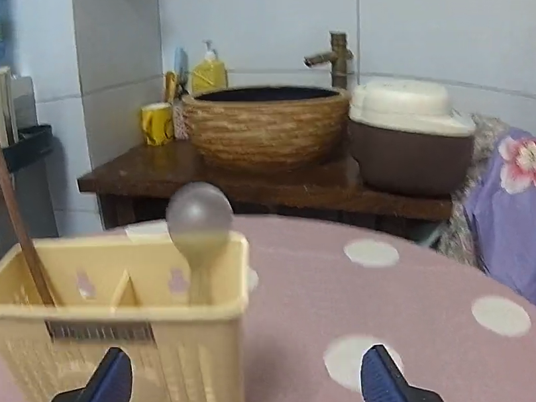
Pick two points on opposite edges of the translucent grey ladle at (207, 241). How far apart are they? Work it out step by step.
True size ≈ 3.0 cm
Edges: (178, 250), (229, 235)
Size in pixels = sqrt((229 - 178)^2 + (250 - 235)^2) = 53 px
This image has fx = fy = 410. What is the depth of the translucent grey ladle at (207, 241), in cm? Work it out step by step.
Depth = focal length * true size / size in pixels = 410 * 3.0 / 53 = 23.2 cm
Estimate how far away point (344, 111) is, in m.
0.80
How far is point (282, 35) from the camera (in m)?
1.05
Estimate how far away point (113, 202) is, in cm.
99.8
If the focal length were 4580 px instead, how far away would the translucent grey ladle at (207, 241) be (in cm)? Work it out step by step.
Depth = focal length * true size / size in pixels = 4580 * 3.0 / 53 = 259.2 cm
